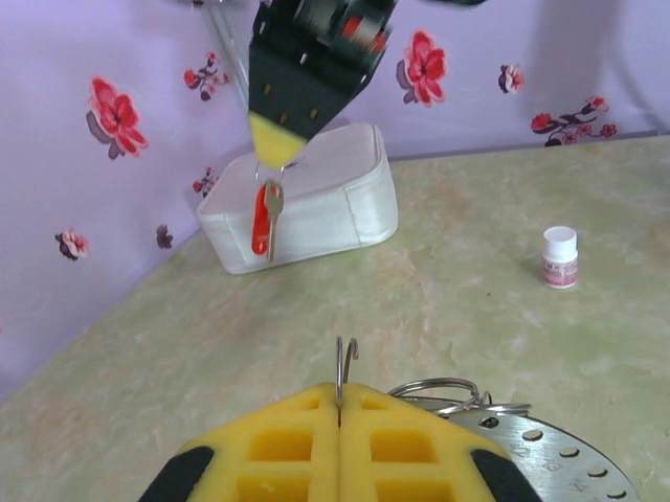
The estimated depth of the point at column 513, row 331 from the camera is 34.6 cm.
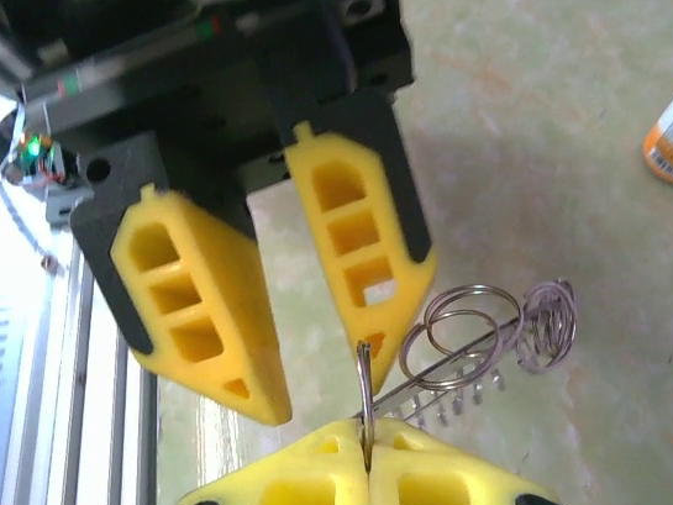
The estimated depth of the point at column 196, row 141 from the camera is 13.2 cm.
